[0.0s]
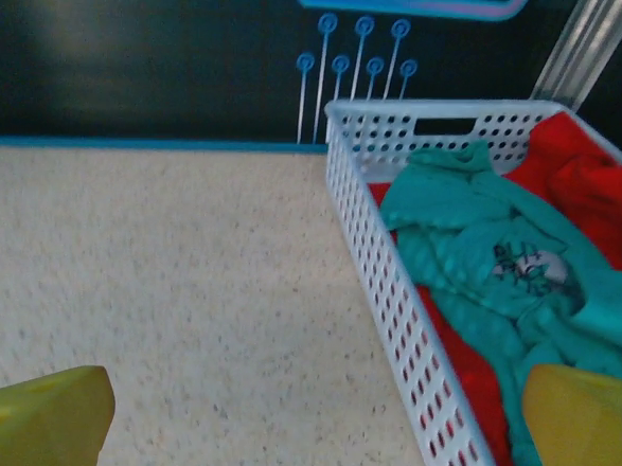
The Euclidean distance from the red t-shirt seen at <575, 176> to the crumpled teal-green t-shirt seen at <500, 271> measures 5.2 inches.
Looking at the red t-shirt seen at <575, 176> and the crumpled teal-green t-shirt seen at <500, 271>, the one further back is the red t-shirt.
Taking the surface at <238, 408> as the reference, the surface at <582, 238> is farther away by 3.2 inches.
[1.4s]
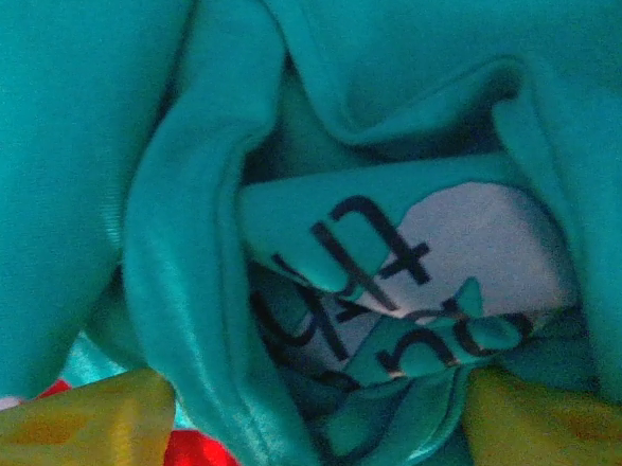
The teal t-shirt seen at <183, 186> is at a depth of 2.8 inches.
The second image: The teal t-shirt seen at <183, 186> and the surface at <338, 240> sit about 1.1 inches from each other.
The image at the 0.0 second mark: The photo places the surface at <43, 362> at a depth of 10.4 inches.
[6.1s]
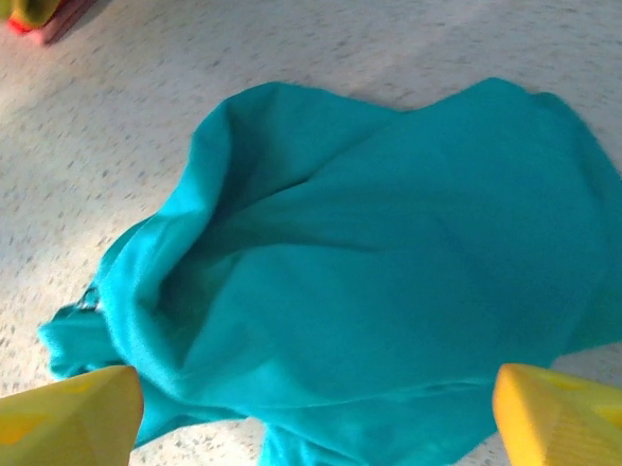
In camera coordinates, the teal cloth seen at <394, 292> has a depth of 6.6 inches.
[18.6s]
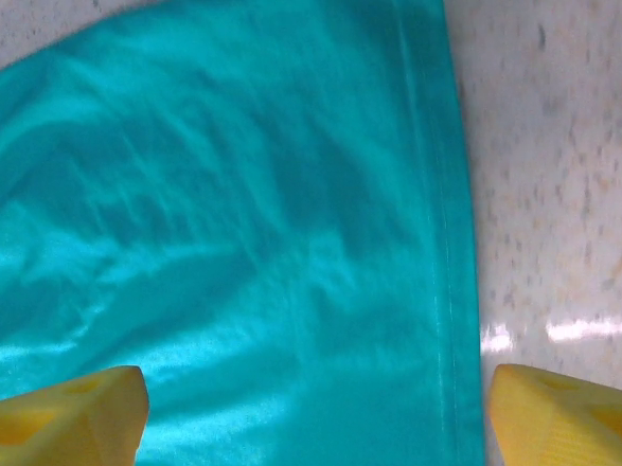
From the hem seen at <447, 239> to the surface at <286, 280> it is 3.2 inches.
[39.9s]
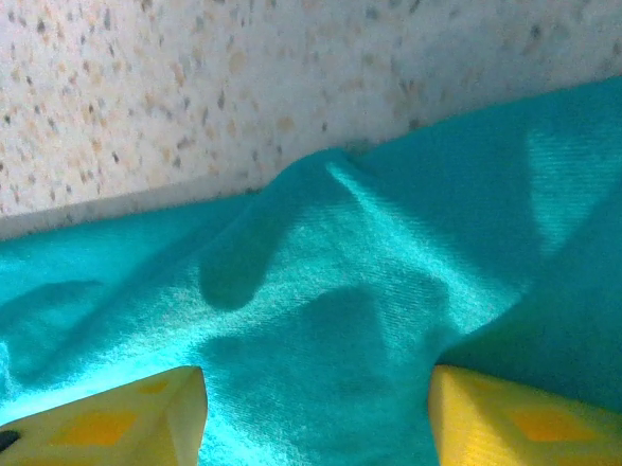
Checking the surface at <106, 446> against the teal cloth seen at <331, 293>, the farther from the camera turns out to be the teal cloth seen at <331, 293>.
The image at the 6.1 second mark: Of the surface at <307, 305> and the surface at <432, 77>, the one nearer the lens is the surface at <307, 305>.
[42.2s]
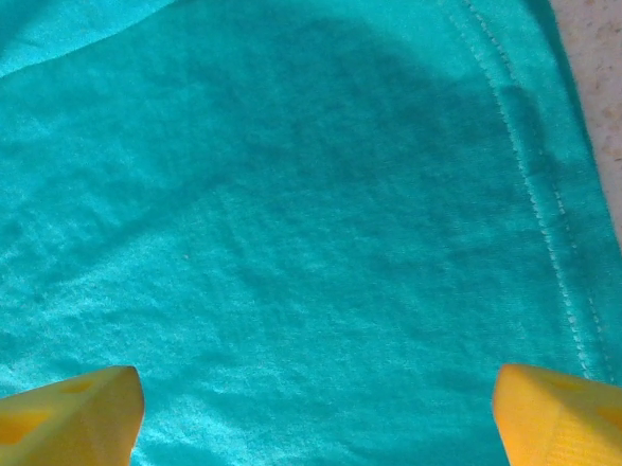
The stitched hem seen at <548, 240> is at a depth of 4.6 inches.
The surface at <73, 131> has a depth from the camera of 6.4 inches.
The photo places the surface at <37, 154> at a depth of 6.8 inches.
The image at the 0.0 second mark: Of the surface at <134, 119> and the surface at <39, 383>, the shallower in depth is the surface at <39, 383>.
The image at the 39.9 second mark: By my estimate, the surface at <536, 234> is 3.0 inches from the camera.
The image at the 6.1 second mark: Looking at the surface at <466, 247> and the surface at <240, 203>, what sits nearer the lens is the surface at <466, 247>.
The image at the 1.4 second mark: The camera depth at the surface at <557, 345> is 3.0 inches.
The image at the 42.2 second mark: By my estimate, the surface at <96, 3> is 5.6 inches from the camera.
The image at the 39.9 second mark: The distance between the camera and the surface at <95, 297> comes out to 4.5 inches.
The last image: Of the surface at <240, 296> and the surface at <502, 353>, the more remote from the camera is the surface at <240, 296>.
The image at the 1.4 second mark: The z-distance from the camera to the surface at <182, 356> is 2.8 inches.
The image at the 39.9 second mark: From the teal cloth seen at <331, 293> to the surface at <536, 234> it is 1.7 inches.
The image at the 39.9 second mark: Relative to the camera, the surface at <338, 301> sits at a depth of 3.6 inches.
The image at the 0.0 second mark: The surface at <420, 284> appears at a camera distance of 12.5 inches.
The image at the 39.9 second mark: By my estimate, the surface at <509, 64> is 2.8 inches from the camera.
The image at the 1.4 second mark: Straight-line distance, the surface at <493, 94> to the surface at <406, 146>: 0.7 inches.
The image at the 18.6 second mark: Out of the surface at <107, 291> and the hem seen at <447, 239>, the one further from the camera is the surface at <107, 291>.
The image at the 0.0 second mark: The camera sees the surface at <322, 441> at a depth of 9.7 inches.
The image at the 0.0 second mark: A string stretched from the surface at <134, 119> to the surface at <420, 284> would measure 13.5 inches.
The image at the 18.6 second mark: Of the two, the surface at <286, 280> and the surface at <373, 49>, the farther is the surface at <286, 280>.
